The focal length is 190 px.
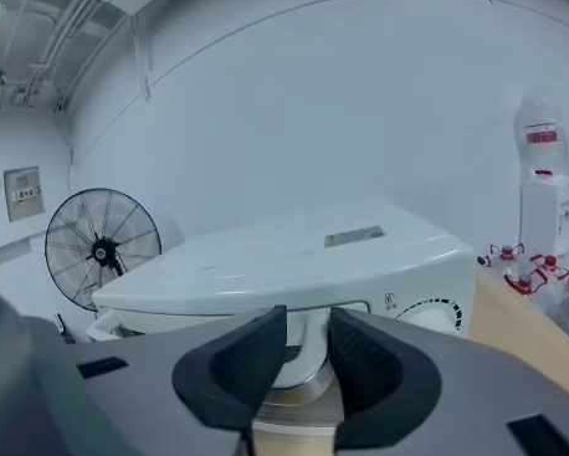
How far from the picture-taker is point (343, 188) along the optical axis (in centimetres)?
90.7

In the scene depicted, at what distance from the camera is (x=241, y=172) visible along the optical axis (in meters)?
1.031

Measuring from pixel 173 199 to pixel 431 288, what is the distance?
143.7cm

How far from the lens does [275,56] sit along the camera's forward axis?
0.821 m

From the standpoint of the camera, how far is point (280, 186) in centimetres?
99.2

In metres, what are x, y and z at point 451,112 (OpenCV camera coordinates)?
(0.855, -0.601, 0.642)

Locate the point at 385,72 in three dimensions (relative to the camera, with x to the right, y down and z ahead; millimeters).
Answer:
(499, -799, 692)

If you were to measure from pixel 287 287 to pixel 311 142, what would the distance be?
0.922m

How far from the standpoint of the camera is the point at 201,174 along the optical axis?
1.106 m

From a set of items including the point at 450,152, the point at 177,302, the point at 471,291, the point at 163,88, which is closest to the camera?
the point at 471,291

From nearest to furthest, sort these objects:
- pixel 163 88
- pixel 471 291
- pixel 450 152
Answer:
pixel 471 291, pixel 450 152, pixel 163 88

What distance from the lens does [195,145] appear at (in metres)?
1.074

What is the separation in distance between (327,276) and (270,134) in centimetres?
98.7

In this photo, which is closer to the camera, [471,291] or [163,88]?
[471,291]

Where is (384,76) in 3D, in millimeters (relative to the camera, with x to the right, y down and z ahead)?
(492, -777, 700)

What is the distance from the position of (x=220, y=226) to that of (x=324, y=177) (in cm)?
69.7

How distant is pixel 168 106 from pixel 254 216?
101.2 cm

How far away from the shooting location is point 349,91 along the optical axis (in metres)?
0.773

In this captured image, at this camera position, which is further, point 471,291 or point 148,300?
point 148,300

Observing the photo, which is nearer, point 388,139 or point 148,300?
point 148,300

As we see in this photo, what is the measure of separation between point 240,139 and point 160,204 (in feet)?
2.563

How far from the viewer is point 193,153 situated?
3.576 ft

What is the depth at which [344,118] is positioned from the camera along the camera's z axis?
81.7 cm
